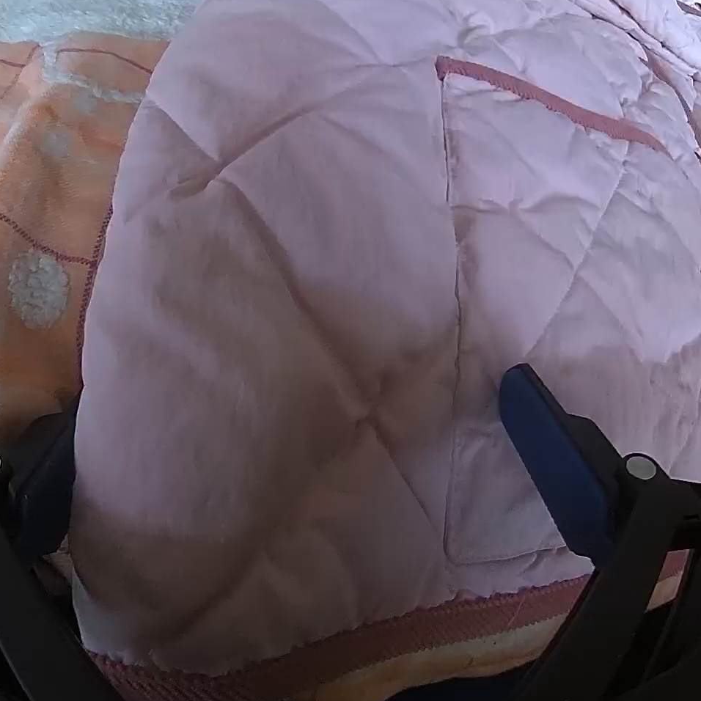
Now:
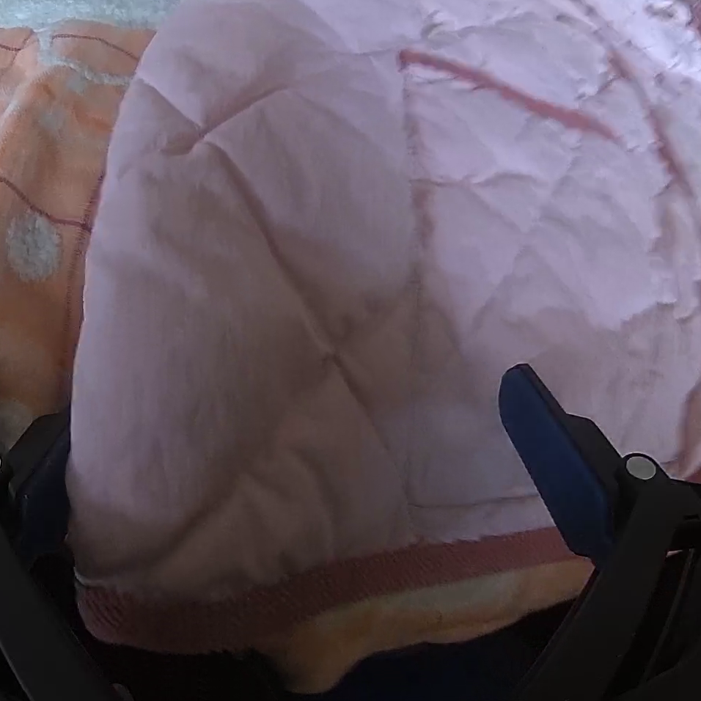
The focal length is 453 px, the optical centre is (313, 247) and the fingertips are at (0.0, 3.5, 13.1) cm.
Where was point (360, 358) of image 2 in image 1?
[396, 416]
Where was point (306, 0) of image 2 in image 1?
[332, 5]
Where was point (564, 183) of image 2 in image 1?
[614, 203]
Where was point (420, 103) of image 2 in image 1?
[460, 118]
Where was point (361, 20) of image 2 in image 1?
[392, 26]
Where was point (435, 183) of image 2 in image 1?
[479, 210]
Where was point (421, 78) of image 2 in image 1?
[460, 89]
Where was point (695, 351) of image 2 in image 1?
out of view
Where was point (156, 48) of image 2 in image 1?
[167, 66]
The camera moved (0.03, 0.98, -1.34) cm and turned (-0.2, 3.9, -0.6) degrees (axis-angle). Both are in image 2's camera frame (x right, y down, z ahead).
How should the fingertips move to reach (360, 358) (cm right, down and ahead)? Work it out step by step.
In image 1: (396, 416)
Lens distortion: too large to triangulate
Depth ≈ 11.1 cm
Right of the camera = (x - centre x) · depth / focal length = (360 - 313) · 11.1 / 453 = 1.2 cm
Down from the camera = (y - centre y) · depth / focal length = (358 - 247) · 11.1 / 453 = 2.7 cm
From the fingertips = (right, down, depth) - fingertips = (1.2, 2.7, 11.1) - (0.0, 3.5, 13.1) = (1.2, -0.8, -2.0) cm
Between the fingers? maybe
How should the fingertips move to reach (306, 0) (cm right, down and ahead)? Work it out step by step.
In image 1: (332, 5)
Lens distortion: too large to triangulate
Depth ≈ 16.4 cm
Right of the camera ≈ -0.3 cm
Down from the camera ≈ -10.0 cm
From the fingertips = (right, down, depth) - fingertips = (-0.3, -10.0, 16.4) - (0.0, 3.5, 13.1) = (-0.3, -13.5, 3.3) cm
Between the fingers? no
